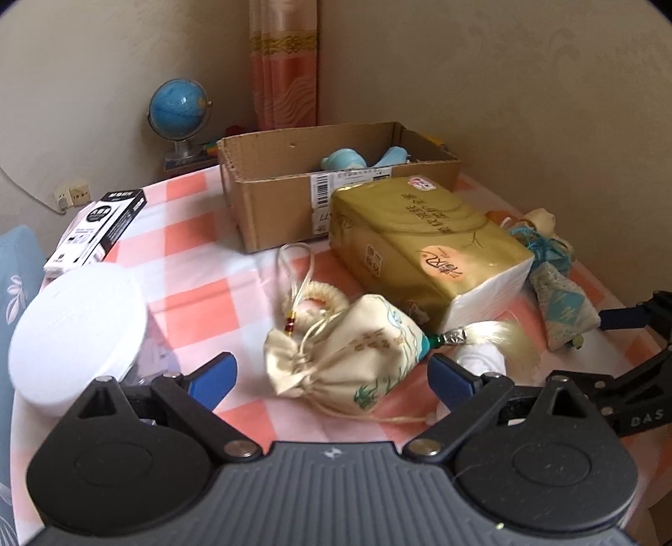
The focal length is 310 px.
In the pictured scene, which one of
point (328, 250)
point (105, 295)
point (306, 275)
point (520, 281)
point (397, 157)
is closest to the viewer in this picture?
point (105, 295)

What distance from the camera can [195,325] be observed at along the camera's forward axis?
0.688 feet

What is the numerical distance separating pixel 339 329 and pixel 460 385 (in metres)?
0.063

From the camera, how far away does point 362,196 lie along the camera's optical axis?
0.223 meters

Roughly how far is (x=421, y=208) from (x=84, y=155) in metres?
1.240

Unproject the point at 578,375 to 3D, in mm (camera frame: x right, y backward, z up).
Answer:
(176, -164, -67)

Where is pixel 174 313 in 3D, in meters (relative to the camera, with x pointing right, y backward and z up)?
(-0.120, -0.216, -0.024)

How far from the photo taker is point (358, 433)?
15.7cm

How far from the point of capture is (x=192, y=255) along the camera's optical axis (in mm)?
266

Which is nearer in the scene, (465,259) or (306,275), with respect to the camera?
(465,259)

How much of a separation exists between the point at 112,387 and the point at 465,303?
16.7cm

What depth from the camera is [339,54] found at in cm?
60.8

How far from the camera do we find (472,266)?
0.171 meters

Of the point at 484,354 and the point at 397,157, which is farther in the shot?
the point at 397,157

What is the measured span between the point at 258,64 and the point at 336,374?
0.912 m

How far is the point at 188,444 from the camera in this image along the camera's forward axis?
5.8 cm

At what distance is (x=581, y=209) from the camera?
26.9 cm

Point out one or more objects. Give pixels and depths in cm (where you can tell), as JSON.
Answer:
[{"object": "white round lid", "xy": [77, 327], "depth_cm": 11.8}, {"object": "globe", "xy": [177, 105], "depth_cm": 76.6}, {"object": "striped curtain", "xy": [283, 63], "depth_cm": 64.8}, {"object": "woven ring", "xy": [316, 296]}]
